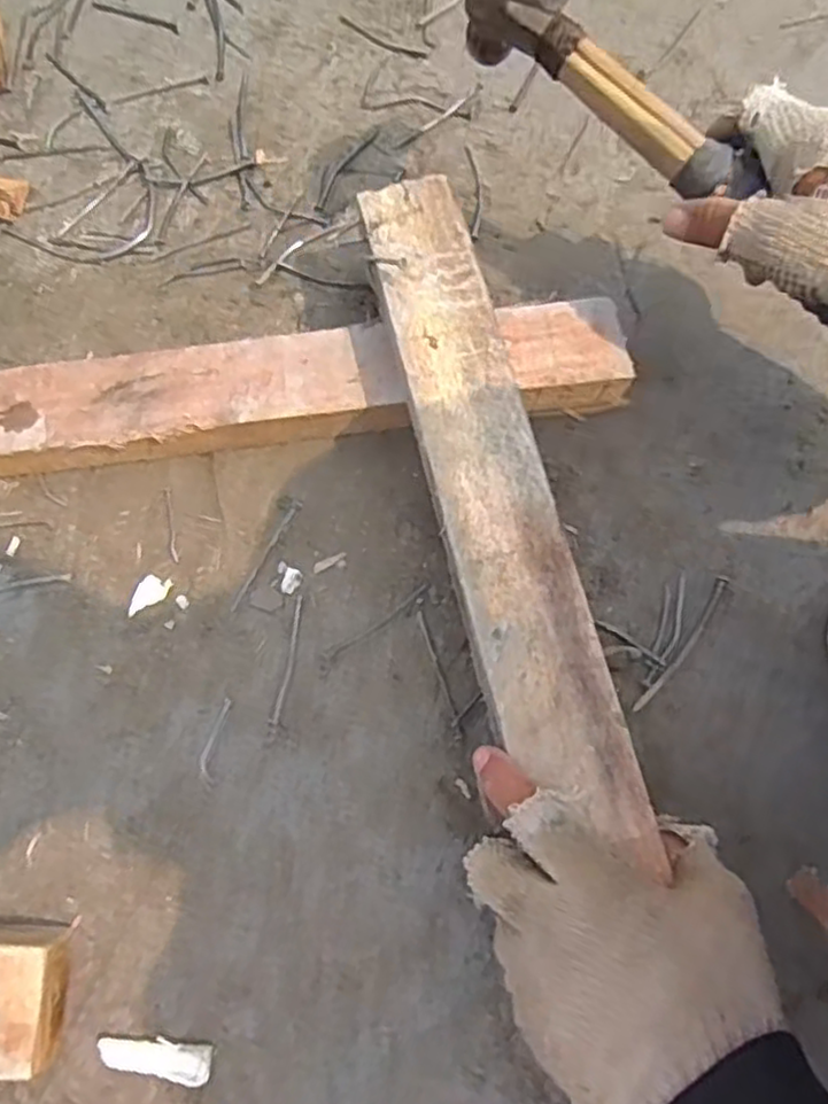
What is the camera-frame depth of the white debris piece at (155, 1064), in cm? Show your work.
Edges: (96, 1048), (211, 1067)
Real size across the view ≈ 6.2 cm
Size in pixels = √((211 − 96)² + (1067 − 1048)²) = 117 px
Focal length ≈ 800 px
Depth = focal length × real size / size in pixels = 800 × 6.2 / 117 = 42.4 cm
